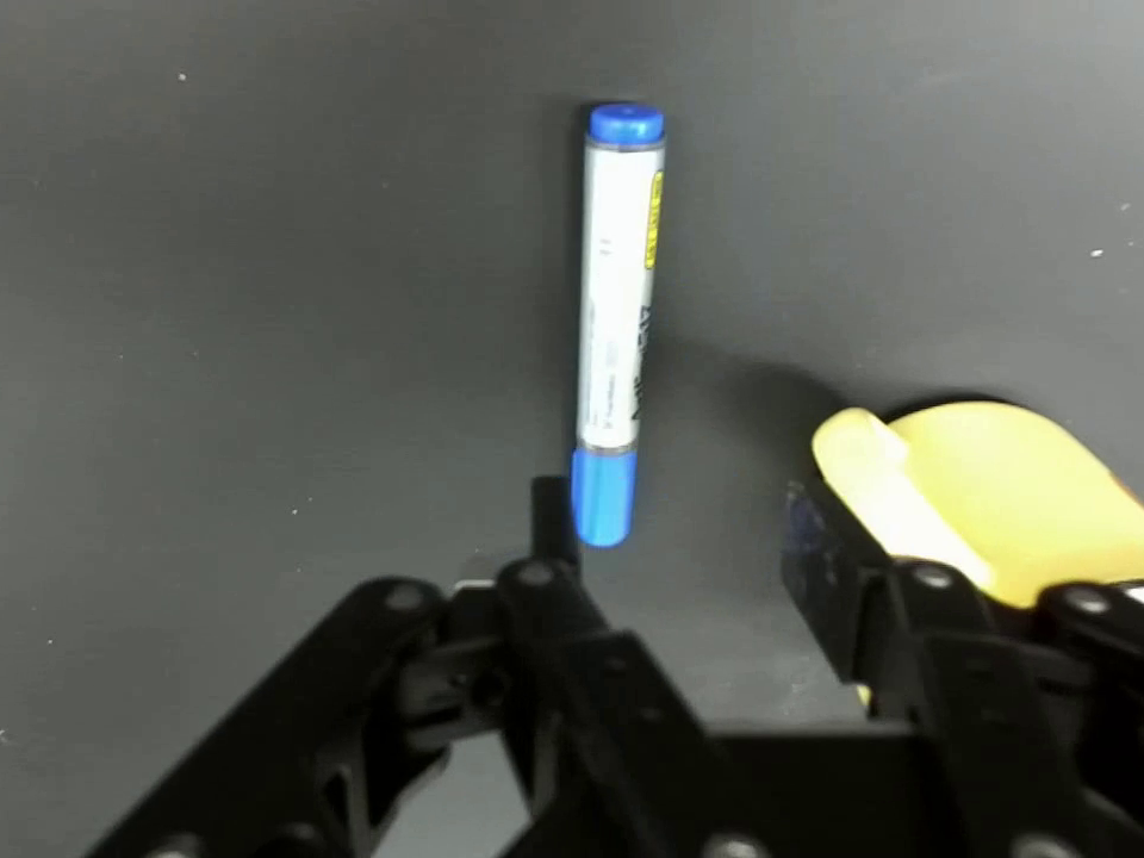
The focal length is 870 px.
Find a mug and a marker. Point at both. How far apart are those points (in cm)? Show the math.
Mug: at (1024, 489), depth ≈ 21.8 cm
Marker: at (613, 299), depth ≈ 23.4 cm
Gap in the image plane ≈ 11.2 cm
Depth gap = 23.4 − 21.8 = 1.6 cm
Total distance = √(gap in the image plane² + depth gap²) = √(11.2² + 1.6²) = 11.3 cm
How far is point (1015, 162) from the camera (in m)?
0.226
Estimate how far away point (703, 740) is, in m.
0.086
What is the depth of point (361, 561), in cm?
29.9
